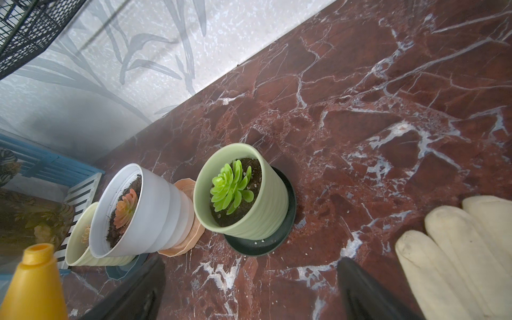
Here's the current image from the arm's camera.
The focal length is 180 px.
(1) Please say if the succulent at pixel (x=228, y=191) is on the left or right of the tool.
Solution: left
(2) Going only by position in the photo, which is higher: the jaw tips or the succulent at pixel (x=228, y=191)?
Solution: In the photo, the succulent at pixel (x=228, y=191) appears higher than the jaw tips.
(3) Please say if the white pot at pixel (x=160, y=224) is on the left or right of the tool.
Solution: left
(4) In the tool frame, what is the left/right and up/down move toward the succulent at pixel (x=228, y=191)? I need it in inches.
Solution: Move the gripper 1.1 inches left and 1.6 inches down.
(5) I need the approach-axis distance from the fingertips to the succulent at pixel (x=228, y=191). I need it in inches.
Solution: It's 4.6 inches.
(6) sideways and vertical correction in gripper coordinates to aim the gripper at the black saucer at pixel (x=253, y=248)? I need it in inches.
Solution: Shift 0.1 inches right and 5.1 inches down.
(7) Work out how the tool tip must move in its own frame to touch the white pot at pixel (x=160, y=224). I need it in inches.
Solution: Measured from the fingertips in the tool frame, the white pot at pixel (x=160, y=224) lies 5.2 inches left, 4.2 inches down and 5.2 inches forward.
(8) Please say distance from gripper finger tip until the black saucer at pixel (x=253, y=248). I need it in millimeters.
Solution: I'd put it at 174 millimeters.
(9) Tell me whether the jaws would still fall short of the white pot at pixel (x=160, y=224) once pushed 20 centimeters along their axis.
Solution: No.
